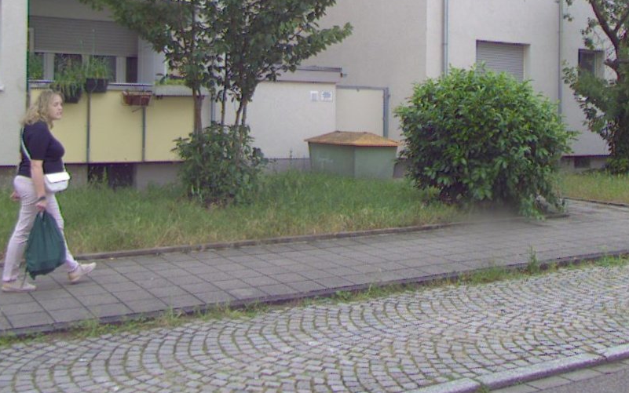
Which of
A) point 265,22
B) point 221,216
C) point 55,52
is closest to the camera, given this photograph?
point 221,216

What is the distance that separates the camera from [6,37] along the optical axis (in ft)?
38.6

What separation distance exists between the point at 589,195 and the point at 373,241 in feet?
19.6

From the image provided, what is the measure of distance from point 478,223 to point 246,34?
386 cm

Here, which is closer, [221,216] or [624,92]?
[221,216]

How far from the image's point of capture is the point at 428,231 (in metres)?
9.59

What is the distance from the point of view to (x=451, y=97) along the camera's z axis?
10.9m

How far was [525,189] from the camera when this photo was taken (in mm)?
11470

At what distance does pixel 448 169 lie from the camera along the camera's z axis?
11.1m

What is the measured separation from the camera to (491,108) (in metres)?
10.5

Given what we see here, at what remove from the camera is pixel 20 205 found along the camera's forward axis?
19.9 feet

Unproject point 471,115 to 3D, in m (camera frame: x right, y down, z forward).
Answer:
(2.14, -1.06, 10.56)

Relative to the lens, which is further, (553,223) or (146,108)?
(146,108)

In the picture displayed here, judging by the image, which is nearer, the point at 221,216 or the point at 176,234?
the point at 176,234

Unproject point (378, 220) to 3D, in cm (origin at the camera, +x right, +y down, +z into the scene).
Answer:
(80, 28, 979)

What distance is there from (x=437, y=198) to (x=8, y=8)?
282 inches

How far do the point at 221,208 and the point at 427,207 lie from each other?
274cm

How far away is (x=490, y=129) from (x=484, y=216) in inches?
45.5

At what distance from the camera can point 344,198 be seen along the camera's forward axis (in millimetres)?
10486

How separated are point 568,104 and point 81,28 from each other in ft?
38.6

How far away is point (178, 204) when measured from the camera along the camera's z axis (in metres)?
9.51

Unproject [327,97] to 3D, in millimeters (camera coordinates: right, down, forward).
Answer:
(258, -2034, 16329)

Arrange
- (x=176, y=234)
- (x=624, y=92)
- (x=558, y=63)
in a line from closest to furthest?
(x=176, y=234) → (x=624, y=92) → (x=558, y=63)
